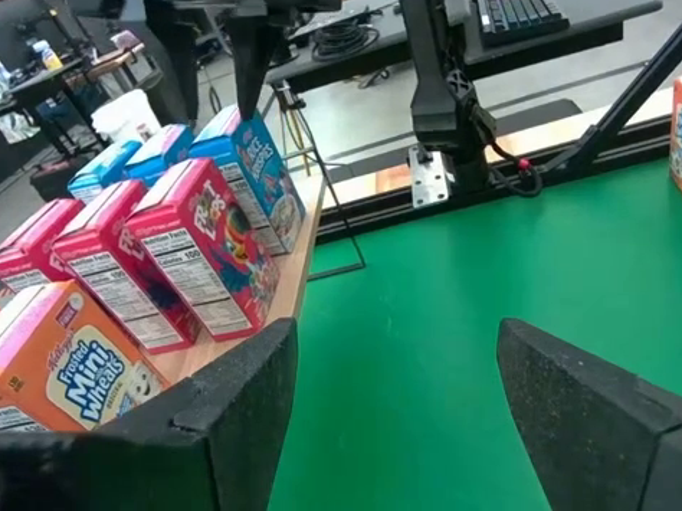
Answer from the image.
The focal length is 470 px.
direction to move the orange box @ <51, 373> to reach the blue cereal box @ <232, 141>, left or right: right
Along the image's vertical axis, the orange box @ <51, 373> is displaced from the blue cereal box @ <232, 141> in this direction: down.
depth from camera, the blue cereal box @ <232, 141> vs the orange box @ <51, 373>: farther
